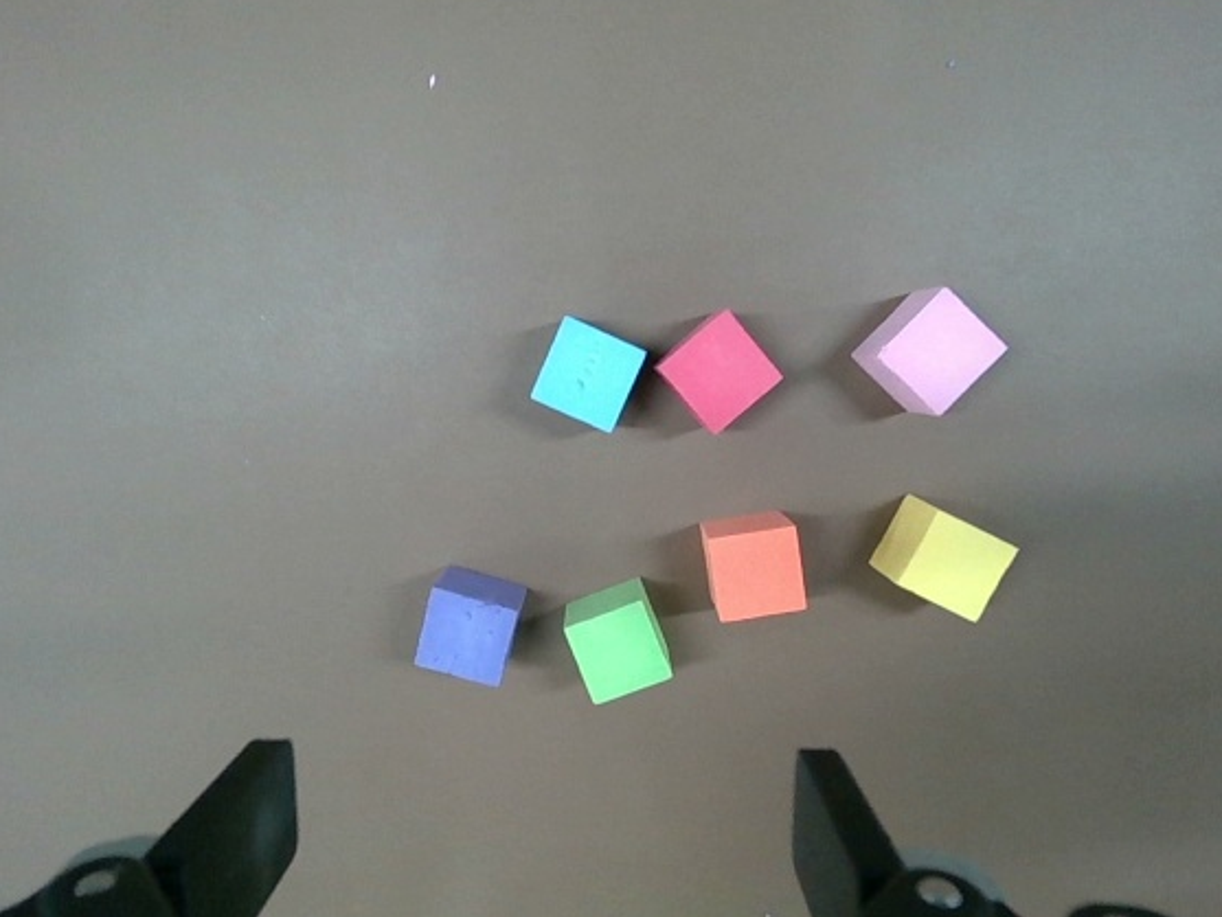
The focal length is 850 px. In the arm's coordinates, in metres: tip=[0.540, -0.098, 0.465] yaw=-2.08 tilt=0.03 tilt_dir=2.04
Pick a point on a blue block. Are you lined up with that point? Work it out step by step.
Blue block: pixel (589, 369)
Going straight down, the gripper lands at: (595, 486)
Error right in the picture ≈ -0.002 m
Error up in the picture ≈ 0.086 m
Picture right, in the arm's axes = (cos(yaw), sin(yaw)) = (cos(-2.08), sin(-2.08)) = (-0.487, -0.873)
Picture up, in the arm's axes = (-sin(yaw), cos(yaw)) = (0.873, -0.487)
Move = error right × picture right + error up × picture up = -0.002 × (-0.487, -0.873) + 0.086 × (0.873, -0.487) = (0.076, -0.040) m
Target = tip + move = (0.540, -0.098) + (0.076, -0.040) = (0.616, -0.138) m
Distance to move = √(0.076² + (-0.040)²) = 0.086 m
Lined up (within 0.02 m)? 0.086 ≥ 0.02, so no
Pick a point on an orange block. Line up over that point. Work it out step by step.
Orange block: pixel (751, 551)
Going straight down, the gripper lands at: (595, 486)
Error right in the picture ≈ 0.106 m
Error up in the picture ≈ -0.038 m
Picture right, in the arm's axes = (cos(yaw), sin(yaw)) = (cos(-2.08), sin(-2.08)) = (-0.487, -0.873)
Picture up, in the arm's axes = (-sin(yaw), cos(yaw)) = (0.873, -0.487)
Move = error right × picture right + error up × picture up = 0.106 × (-0.487, -0.873) + (-0.038) × (0.873, -0.487) = (-0.085, -0.074) m
Target = tip + move = (0.540, -0.098) + (-0.085, -0.074) = (0.455, -0.172) m
Distance to move = √((-0.085)² + (-0.074)²) = 0.113 m
Already lined up (within 0.02 m)? 0.113 ≥ 0.02, so no
